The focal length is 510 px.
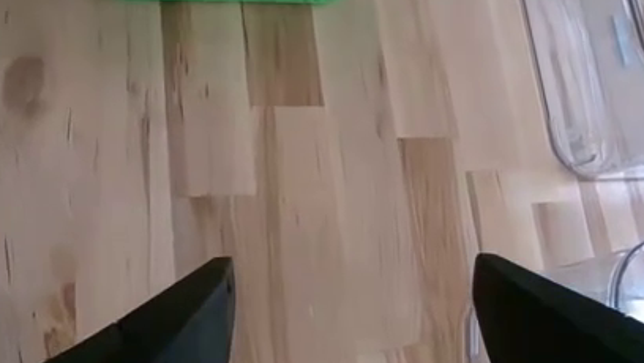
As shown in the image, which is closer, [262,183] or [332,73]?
[262,183]

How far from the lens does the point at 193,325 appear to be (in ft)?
0.246

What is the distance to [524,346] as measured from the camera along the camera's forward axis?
0.085 metres

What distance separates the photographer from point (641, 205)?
1.196 ft

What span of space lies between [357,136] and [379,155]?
0.056 ft

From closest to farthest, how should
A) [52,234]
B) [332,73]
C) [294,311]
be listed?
[52,234], [294,311], [332,73]

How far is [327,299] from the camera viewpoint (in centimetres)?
26.8

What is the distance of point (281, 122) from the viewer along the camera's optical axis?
0.934 feet

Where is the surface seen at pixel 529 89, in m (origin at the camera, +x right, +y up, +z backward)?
(0.142, 0.063, -0.354)

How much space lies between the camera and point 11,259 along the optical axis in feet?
0.728

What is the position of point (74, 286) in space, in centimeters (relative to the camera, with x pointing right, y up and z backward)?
(-11.2, -4.7, -22.8)

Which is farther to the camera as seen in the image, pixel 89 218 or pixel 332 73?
pixel 332 73

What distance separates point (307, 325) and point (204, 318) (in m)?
0.189

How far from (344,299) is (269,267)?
4.4cm

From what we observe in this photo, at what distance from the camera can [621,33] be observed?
40.2 cm

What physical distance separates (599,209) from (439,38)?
0.158 meters

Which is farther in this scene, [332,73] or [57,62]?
[332,73]

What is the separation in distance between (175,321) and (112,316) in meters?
0.180

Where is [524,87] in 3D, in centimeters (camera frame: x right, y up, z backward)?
(13.9, 6.4, -35.3)

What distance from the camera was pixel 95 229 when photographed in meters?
0.237

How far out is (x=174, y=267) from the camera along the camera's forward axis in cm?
24.5

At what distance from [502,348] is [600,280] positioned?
0.940 ft

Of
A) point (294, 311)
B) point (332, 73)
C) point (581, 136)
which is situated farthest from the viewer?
point (581, 136)
